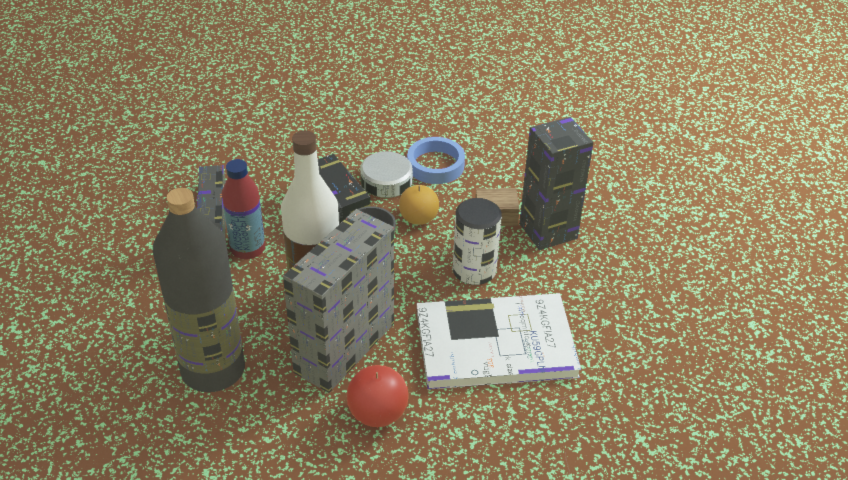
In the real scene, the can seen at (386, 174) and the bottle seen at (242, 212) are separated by 0.27 m, point to point.
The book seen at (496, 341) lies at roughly 1.43 m from the camera.
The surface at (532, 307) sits 1.48 m from the camera.
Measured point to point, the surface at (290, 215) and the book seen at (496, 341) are 0.34 m apart.
